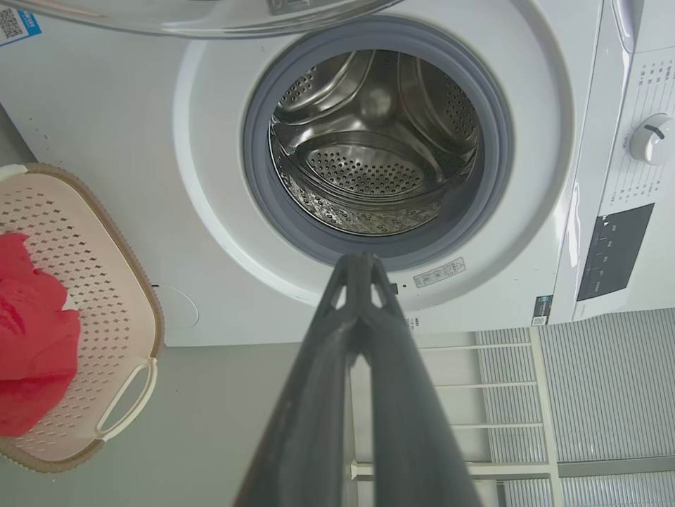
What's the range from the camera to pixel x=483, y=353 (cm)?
168.0 cm
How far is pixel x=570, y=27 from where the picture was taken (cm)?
31.6 cm
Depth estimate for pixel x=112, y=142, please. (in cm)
46.3 cm
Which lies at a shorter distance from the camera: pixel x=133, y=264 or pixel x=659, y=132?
pixel x=659, y=132
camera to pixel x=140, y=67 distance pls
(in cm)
40.1 cm
